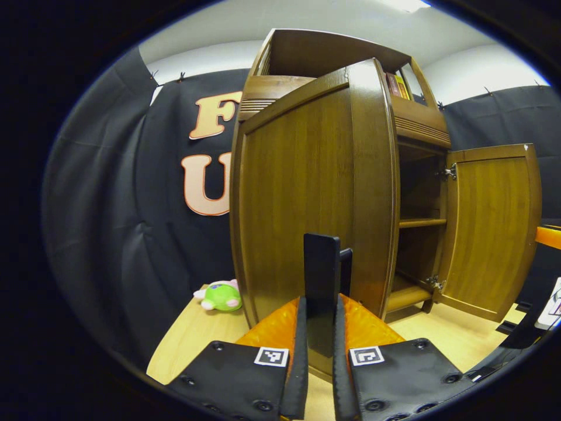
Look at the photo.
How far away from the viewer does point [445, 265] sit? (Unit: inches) 14.0 in
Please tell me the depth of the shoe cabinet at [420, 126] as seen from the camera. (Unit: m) 0.323 m
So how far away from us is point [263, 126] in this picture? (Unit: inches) 10.8 in
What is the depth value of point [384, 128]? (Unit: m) 0.114 m
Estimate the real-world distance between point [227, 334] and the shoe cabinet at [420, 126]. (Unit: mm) 847 mm
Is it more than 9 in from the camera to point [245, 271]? yes
